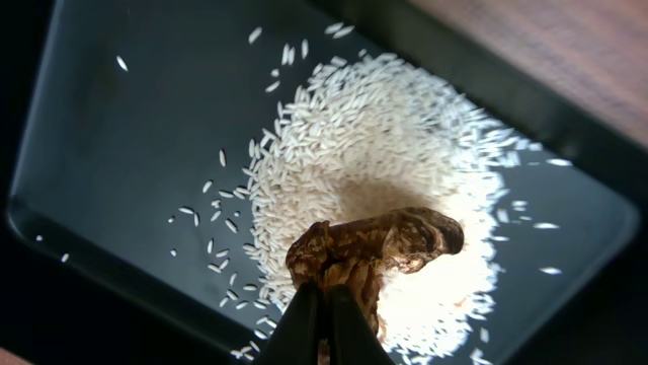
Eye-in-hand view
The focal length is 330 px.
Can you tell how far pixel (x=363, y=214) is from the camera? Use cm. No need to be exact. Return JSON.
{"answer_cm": 14}
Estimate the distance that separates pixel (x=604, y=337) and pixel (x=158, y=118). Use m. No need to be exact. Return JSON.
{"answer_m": 0.20}
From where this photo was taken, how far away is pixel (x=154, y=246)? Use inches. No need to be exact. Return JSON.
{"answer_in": 6}
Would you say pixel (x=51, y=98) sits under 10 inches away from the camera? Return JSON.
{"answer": true}
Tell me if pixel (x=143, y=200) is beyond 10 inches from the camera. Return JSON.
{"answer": false}
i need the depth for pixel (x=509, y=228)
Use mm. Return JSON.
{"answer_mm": 135}
